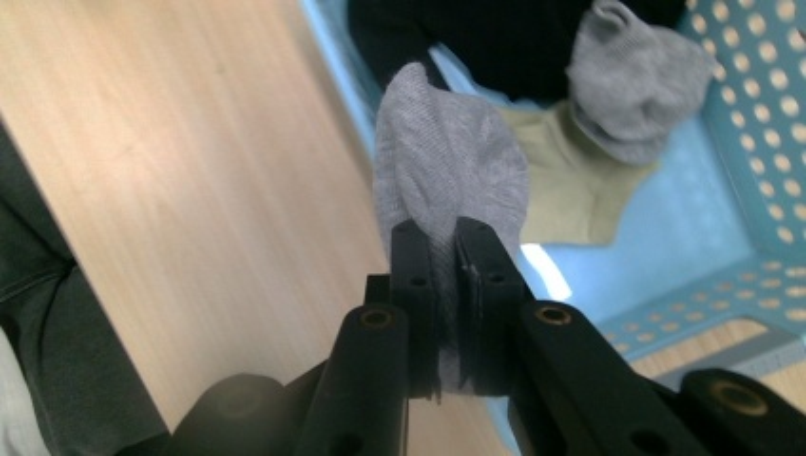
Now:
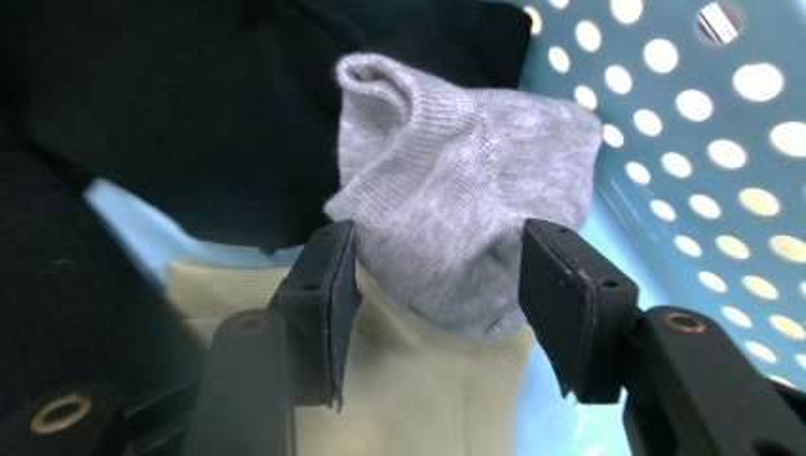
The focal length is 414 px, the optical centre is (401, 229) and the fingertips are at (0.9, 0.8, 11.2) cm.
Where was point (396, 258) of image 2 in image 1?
[600, 97]
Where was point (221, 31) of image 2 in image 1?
out of view
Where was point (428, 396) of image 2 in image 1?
[575, 196]
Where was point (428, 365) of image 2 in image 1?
[579, 179]
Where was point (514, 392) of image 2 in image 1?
[624, 203]
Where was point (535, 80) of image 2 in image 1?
[682, 29]
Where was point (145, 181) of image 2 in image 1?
[464, 48]
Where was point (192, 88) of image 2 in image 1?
[502, 6]
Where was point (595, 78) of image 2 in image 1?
[718, 36]
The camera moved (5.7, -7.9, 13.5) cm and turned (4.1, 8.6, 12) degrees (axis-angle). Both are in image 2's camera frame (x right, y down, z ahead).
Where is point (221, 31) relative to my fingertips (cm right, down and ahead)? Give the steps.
In image 1: out of view, so can't triangulate
Estimated depth ≈ 11.9 cm
Right of the camera = (x - centre x) · depth / focal length = (221 - 401) · 11.9 / 414 = -5.2 cm
Down from the camera = (y - centre y) · depth / focal length = (31 - 229) · 11.9 / 414 = -5.7 cm
From the fingertips = (right, down, depth) - fingertips = (-5.2, -5.7, 11.9) - (0.9, 0.8, 11.2) = (-6.1, -6.5, 0.7) cm
Would the fingertips close on that exact spot? no
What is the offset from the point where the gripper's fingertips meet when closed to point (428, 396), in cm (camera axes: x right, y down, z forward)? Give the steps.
In image 1: (575, 196)
Lens distortion: small
Without the rotation = (575, 196) rotated by (-4.1, -8.6, -12) degrees = (498, 199)
Disparity in y = 199 - 396 = -197 px
Pixels from centre = 199 - 229 = -30 px
Depth = (focal length · move down - pixels from centre · move ahead) / disparity = (414 · (-7.9) - (-30) · 13.5) / (-197) = (-3270.6 - (-405)) / (-197) = -2865.6 / (-197) = 14.5 cm
Right of the camera = (x - centre x) · depth / focal length = (428 - 401) · 14.5 / 414 = 0.9 cm
Down from the camera = (y - centre y) · depth / focal length = (396 - 229) · 14.5 / 414 = 5.8 cm
From the fingertips = (right, down, depth) - fingertips = (0.9, 5.8, 14.5) - (0.9, 0.8, 11.2) = (0.0, 5.0, 3.3) cm
Would the fingertips close on that exact spot? no
